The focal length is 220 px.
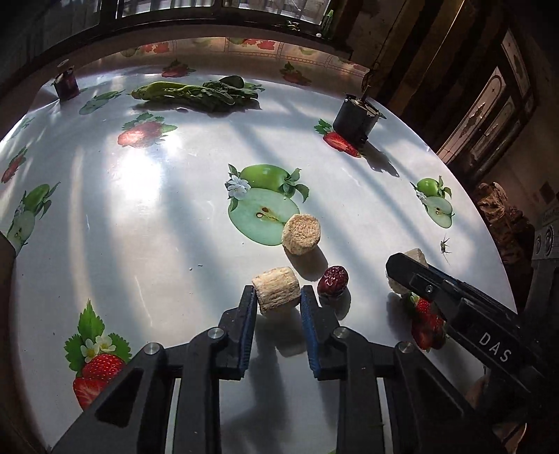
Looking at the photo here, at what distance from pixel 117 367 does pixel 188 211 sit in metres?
0.125

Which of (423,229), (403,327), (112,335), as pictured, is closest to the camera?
(112,335)

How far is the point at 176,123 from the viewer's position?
0.210 m

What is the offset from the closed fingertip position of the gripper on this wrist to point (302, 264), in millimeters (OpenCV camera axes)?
(17, -13, 26)

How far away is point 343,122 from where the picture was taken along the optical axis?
274 mm

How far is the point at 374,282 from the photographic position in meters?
0.164

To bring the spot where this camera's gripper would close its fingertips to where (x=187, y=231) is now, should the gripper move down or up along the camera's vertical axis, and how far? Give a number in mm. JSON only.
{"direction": "up", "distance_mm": 38}

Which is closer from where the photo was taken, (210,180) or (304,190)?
(210,180)

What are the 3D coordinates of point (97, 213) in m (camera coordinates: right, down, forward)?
(-0.149, -0.018, 0.129)

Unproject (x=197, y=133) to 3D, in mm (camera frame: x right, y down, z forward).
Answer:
(-90, -114, 207)

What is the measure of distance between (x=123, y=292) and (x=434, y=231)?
0.332 meters

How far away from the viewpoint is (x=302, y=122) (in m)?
0.276

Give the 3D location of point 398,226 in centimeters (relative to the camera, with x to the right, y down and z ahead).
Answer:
(13.2, -1.0, 21.1)

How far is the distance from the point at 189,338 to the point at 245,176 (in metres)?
0.141

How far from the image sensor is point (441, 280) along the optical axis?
0.102 m

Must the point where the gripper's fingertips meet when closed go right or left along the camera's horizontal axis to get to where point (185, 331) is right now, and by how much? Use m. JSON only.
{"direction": "left", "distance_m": 0.056}

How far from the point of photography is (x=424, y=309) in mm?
161

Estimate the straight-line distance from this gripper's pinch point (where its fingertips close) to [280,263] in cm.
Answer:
2.6

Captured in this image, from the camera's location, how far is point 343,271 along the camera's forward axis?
0.474ft

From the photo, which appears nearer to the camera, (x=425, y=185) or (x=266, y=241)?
(x=266, y=241)

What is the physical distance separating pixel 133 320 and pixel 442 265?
303 millimetres

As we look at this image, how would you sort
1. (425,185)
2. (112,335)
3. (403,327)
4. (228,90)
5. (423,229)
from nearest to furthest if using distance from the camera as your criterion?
1. (112,335)
2. (403,327)
3. (423,229)
4. (228,90)
5. (425,185)

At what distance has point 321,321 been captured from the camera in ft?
0.283

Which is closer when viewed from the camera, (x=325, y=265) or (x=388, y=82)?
(x=325, y=265)

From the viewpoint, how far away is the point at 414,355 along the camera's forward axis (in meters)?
0.057

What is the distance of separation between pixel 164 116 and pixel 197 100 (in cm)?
5.0
